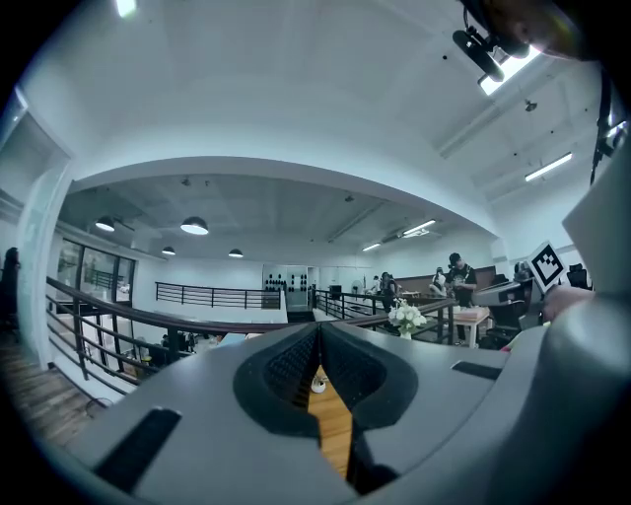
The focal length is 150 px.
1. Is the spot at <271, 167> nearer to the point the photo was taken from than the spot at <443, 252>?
Yes.
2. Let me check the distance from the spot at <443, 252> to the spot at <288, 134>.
5.79 m.
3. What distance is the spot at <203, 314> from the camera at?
5.12 m.
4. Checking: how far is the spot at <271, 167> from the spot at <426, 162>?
2.12 m.
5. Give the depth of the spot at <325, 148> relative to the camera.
1.15 m.
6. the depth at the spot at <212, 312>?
5.27 m.
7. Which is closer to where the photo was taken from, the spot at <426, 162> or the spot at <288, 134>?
The spot at <288, 134>.
